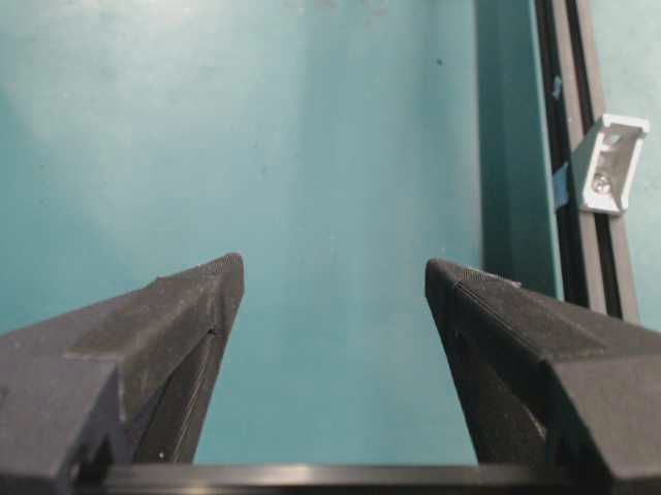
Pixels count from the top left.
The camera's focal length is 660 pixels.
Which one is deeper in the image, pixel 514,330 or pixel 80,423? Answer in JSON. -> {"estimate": "pixel 514,330"}
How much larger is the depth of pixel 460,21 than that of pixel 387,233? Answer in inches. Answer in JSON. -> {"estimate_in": 2.9}
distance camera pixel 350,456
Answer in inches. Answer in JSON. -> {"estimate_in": 9.5}
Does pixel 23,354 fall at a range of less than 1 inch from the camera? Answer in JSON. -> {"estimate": false}
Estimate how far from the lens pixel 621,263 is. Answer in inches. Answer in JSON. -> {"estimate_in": 9.9}
